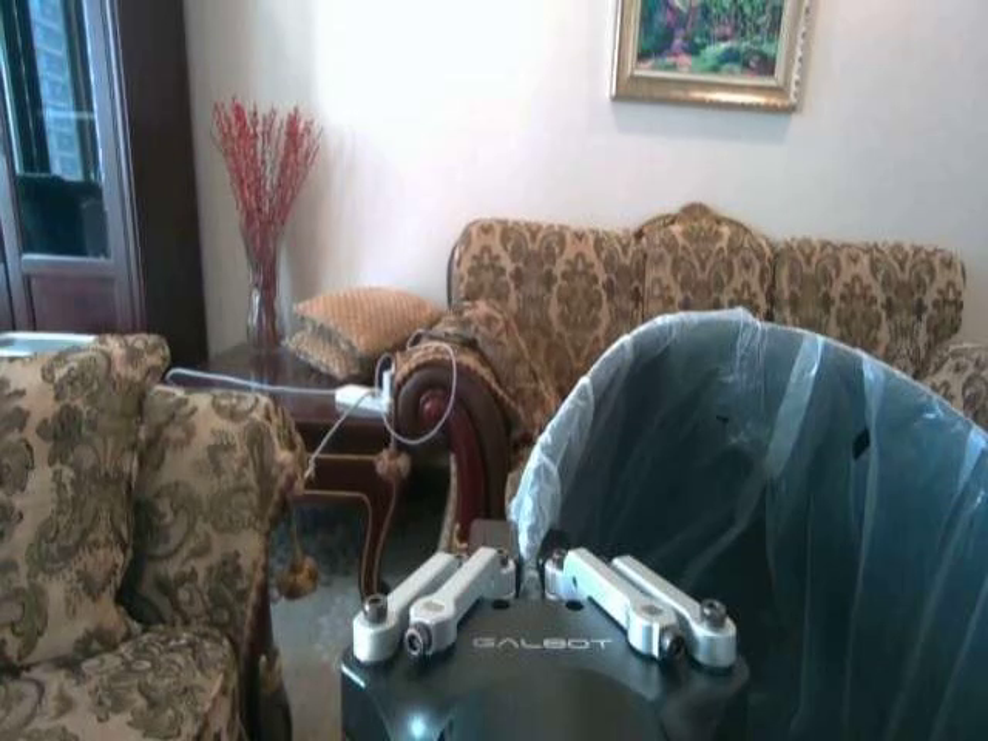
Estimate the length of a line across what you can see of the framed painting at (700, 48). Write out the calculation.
Real size ~ 79.2 cm
Opposite edges: (616, 43), (801, 56)
Size in the image = sqrt((801 - 616)**2 + (56 - 43)**2) = 185 px
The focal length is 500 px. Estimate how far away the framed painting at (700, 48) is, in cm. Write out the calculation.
Depth = focal length * real size / size in the image = 500 * 79.2 / 185 = 214.1 cm
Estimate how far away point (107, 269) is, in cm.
185.4
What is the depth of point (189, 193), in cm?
214.4
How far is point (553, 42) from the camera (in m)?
2.137
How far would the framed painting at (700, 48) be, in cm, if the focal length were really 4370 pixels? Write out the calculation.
Depth = focal length * real size / size in the image = 4370 * 79.2 / 185 = 1870.8 cm
